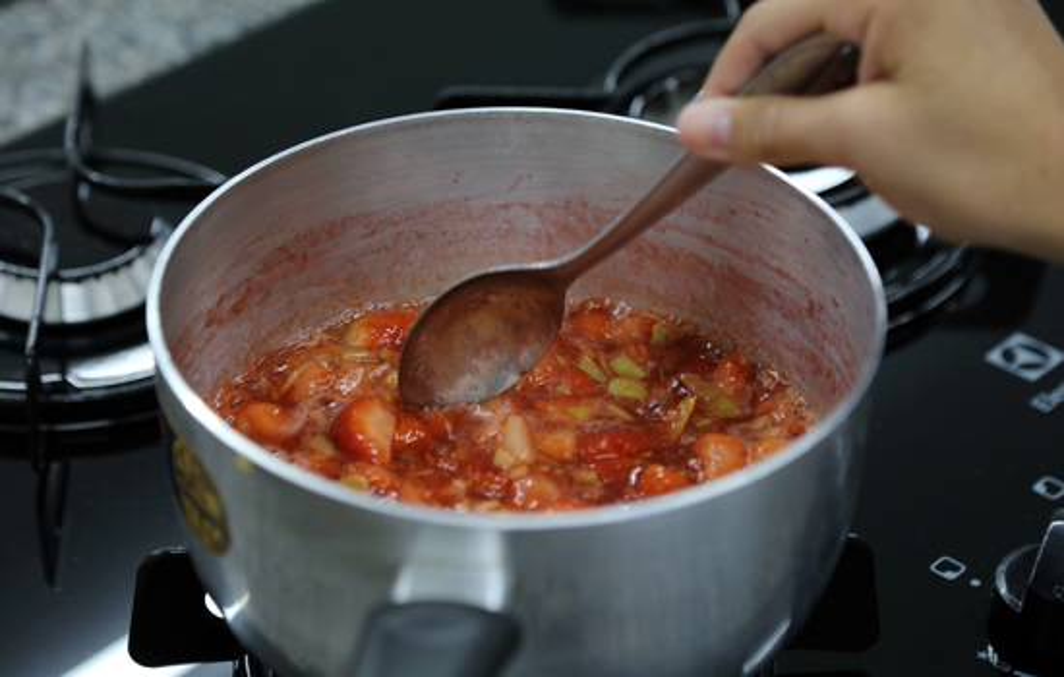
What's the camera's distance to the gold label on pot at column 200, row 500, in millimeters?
Around 466 mm
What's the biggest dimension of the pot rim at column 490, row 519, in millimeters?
Around 170 mm
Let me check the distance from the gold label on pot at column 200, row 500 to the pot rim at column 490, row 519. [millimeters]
Around 91 mm
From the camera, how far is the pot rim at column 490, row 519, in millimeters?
Around 417 mm
